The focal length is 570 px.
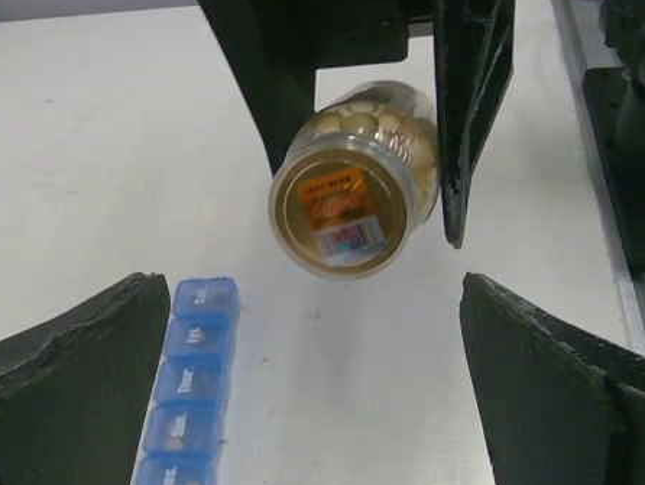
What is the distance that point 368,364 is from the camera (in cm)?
34.4

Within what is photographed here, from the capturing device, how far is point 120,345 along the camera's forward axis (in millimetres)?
117

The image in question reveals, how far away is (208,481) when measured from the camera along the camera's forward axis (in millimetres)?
303

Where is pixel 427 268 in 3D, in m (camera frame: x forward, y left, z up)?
(0.380, -0.069, -0.017)

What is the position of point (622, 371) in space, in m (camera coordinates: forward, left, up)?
(0.085, -0.044, -0.019)

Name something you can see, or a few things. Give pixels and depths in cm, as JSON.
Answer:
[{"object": "strip", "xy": [187, 433], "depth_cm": 31.4}, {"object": "bottle", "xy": [353, 177], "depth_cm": 14.7}]

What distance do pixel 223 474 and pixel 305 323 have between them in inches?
4.00

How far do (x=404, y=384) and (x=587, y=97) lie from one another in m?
0.280

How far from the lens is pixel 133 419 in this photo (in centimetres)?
12.7

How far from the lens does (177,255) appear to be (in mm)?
417

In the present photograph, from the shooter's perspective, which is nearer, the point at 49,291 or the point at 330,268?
the point at 330,268

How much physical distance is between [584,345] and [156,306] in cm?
9.8

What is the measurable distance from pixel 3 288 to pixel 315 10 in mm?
346

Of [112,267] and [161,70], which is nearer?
[112,267]

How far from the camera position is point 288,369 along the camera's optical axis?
13.77 inches

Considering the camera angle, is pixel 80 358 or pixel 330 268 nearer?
pixel 80 358

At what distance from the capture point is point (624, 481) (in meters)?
0.072

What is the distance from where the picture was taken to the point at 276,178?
0.508ft
